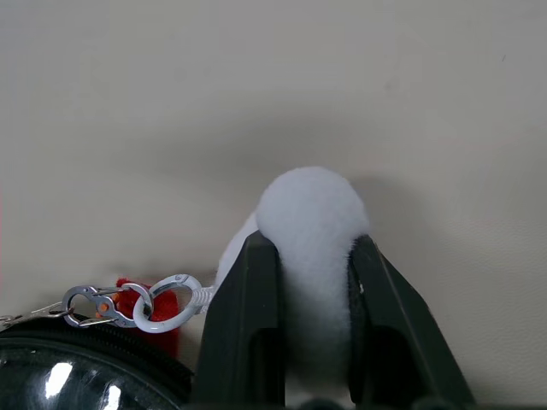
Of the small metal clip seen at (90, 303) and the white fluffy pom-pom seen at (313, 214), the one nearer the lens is the white fluffy pom-pom.
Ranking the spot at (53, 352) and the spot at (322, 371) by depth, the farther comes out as the spot at (53, 352).
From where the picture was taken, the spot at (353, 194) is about 8.3 centimetres away.
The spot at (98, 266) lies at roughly 12.7 centimetres from the camera.
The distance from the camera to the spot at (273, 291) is 6.2 centimetres.
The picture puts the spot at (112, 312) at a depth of 10.6 centimetres.
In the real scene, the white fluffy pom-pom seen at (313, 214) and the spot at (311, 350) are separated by 2.8 centimetres, point to point.
